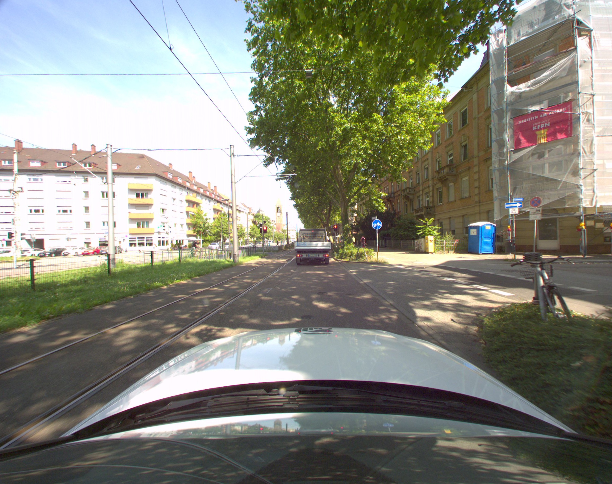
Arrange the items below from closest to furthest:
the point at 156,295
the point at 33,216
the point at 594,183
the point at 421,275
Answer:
the point at 156,295 → the point at 421,275 → the point at 594,183 → the point at 33,216

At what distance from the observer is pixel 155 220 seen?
46.0 meters

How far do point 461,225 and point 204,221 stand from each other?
4259 centimetres

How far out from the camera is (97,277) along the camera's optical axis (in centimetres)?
961

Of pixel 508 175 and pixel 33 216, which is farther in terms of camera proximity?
pixel 33 216

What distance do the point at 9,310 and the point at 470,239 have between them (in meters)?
21.8

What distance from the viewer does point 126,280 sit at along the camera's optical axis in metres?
8.99

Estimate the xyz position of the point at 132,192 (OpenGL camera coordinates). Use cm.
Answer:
(-3496, 939, -4499)

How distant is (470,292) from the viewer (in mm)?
5994

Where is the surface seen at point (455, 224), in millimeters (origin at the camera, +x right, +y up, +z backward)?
(15589, 1711, -24660)

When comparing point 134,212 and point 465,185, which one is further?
point 134,212

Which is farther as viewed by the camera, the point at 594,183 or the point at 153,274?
the point at 594,183

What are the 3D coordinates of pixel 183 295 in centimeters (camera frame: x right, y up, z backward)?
(-365, -156, -657)

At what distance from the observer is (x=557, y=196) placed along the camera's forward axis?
15.5m

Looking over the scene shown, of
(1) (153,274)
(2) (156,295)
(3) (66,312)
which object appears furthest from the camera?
(1) (153,274)

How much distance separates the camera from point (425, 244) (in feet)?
58.1

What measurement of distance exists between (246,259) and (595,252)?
23038mm

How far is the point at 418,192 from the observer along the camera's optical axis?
3204 cm

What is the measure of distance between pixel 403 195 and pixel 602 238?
72.4 ft

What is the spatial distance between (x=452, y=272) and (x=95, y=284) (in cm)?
1352

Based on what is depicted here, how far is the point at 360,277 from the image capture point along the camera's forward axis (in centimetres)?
911

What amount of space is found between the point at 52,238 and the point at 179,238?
68.1 feet

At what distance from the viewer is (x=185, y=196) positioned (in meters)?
56.7
